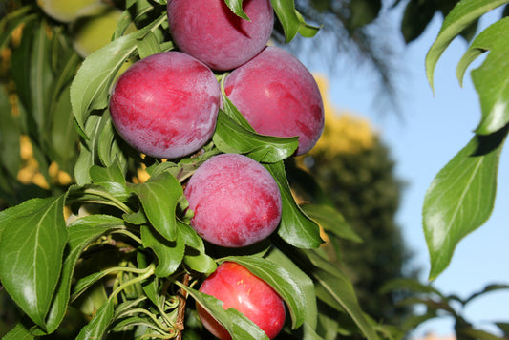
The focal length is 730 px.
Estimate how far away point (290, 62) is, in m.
0.384
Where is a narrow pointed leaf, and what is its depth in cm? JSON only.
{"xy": [102, 74], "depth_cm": 35.9}
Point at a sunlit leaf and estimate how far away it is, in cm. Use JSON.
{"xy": [293, 215], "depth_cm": 36.3}
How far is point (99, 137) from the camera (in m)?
0.381
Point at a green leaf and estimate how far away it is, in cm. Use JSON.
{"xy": [460, 197], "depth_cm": 34.6}
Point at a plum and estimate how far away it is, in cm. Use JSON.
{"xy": [166, 104], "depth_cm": 34.6}
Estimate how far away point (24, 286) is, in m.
0.306
